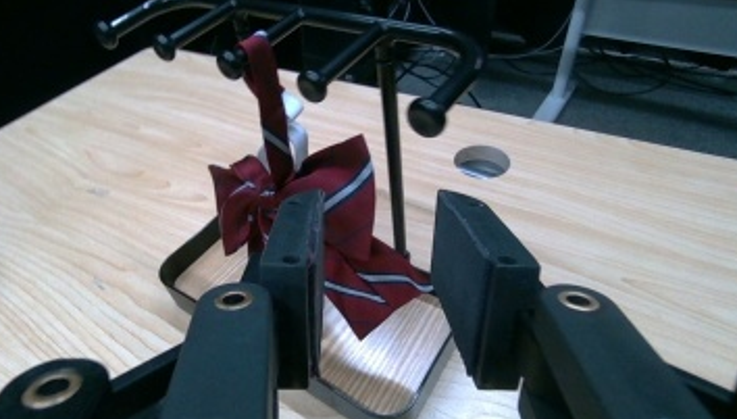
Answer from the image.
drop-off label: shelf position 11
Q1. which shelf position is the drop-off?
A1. the drop-off is shelf position 11.

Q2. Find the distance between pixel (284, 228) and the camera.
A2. 8.6 cm

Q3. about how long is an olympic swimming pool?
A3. an olympic swimming pool is 50 metres long.

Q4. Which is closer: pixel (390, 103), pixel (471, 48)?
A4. pixel (471, 48)

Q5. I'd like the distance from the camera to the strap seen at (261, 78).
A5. 19.4 cm

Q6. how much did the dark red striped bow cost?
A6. i can't tell what it cost from the photo.

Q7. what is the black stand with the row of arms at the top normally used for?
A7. hanging small items

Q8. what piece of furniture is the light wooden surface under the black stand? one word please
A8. table

